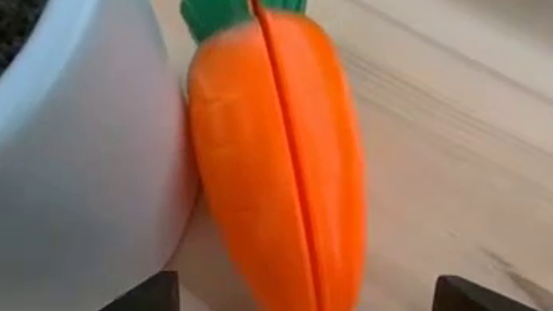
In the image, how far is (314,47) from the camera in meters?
0.117

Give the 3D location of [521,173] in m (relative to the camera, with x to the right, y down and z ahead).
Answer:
(0.064, 0.005, 0.140)

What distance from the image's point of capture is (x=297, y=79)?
109 millimetres

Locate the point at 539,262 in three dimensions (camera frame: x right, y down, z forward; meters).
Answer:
(0.064, 0.026, 0.129)

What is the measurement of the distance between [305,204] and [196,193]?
0.046 meters

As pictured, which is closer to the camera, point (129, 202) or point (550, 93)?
point (129, 202)

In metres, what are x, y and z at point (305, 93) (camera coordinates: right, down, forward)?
(0.006, -0.012, 0.108)

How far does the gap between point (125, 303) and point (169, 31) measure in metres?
0.106

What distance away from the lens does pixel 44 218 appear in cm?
7.4

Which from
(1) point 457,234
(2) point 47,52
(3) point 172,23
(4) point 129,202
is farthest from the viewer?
(3) point 172,23

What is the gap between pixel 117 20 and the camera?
79 millimetres

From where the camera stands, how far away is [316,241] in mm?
98

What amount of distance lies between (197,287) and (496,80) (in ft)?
0.333

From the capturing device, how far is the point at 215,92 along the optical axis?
11.0 centimetres

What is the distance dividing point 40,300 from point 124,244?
1.8 cm

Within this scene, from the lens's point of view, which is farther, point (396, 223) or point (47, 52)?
point (396, 223)

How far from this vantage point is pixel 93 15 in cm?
7.2

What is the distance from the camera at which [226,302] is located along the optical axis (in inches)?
5.03

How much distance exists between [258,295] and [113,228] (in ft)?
0.110

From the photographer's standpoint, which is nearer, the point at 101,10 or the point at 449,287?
the point at 101,10

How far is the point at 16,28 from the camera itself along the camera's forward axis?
78 millimetres

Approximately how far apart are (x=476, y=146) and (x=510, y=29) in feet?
0.137

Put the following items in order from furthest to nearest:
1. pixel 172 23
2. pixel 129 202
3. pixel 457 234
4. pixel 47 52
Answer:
pixel 172 23
pixel 457 234
pixel 129 202
pixel 47 52
